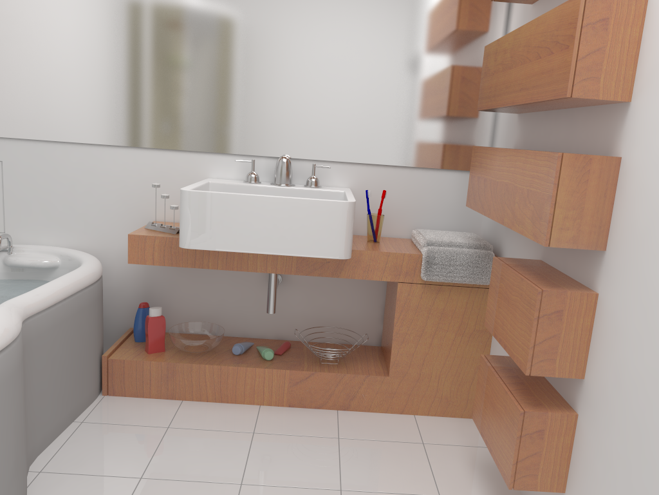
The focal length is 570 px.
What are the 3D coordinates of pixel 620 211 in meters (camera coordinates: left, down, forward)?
(-0.74, -0.09, 1.44)

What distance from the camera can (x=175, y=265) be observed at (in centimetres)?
233

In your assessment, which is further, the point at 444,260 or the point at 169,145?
the point at 169,145

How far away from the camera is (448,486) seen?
6.48 feet

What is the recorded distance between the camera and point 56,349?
6.70ft

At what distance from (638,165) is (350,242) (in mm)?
1033

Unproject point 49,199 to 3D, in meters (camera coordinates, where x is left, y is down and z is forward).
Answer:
(1.29, -0.22, 2.63)

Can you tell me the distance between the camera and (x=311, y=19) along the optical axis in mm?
2481

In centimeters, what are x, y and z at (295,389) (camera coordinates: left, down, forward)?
(15, 61, 244)

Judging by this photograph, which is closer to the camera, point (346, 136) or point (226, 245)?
point (226, 245)

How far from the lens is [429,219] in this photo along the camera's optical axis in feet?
8.74

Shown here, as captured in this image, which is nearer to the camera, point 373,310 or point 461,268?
point 461,268

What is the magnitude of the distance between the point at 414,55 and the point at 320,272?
104cm

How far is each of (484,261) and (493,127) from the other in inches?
26.1

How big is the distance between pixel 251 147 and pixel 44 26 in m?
1.02

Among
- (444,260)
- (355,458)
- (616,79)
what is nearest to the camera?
(616,79)

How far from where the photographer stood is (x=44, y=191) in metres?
2.63

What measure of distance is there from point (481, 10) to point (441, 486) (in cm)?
194

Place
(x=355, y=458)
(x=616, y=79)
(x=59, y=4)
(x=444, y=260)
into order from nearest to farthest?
(x=616, y=79), (x=355, y=458), (x=444, y=260), (x=59, y=4)

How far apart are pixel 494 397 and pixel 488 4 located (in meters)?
1.67

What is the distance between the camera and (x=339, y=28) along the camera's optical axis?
8.17 ft

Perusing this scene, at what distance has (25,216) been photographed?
2648mm

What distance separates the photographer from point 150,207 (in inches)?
104
